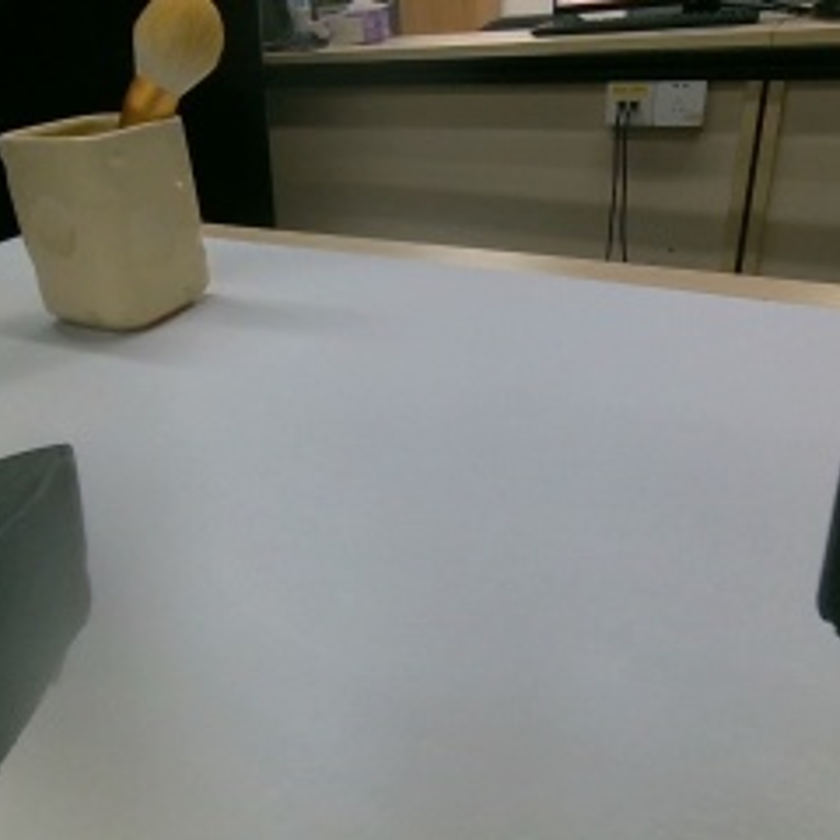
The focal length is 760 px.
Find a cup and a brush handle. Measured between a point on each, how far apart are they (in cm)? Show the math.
Cup: at (99, 176), depth: about 38.8 cm
Brush handle: at (152, 103), depth: about 41.7 cm
Offset in the image plane: about 5.3 cm
Depth offset = 41.7 - 38.8 = 2.9 cm
Straight-line distance = sqrt(offset in the image plane^2 + depth offset^2) = sqrt(5.3^2 + 2.9^2) = 6.0 cm
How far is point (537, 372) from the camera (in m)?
0.348
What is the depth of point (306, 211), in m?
1.833
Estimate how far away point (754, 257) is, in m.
1.431
